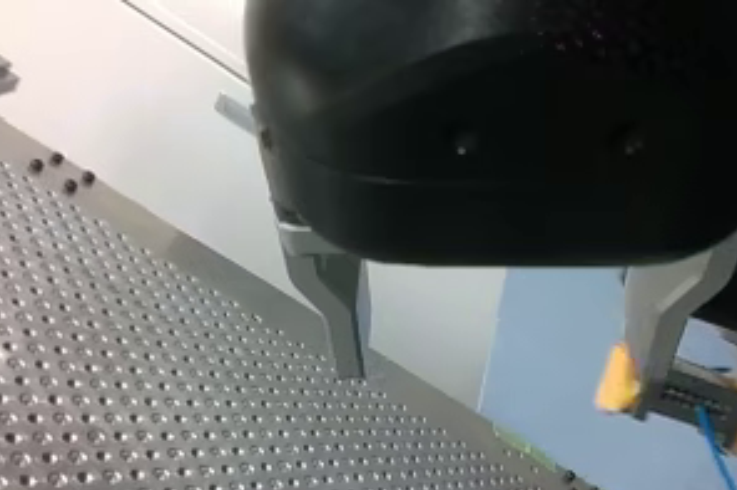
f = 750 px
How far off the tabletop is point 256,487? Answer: 0.0 cm
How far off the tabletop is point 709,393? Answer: 22.9 cm
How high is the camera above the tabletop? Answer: 30.4 cm
